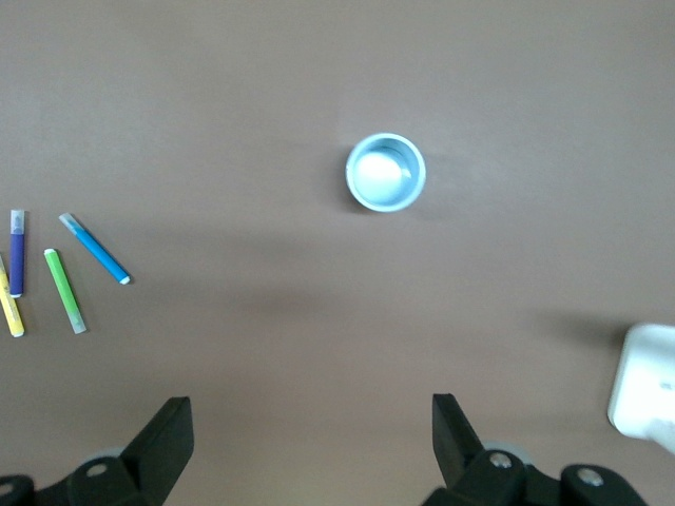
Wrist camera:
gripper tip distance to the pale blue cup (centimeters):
44.1
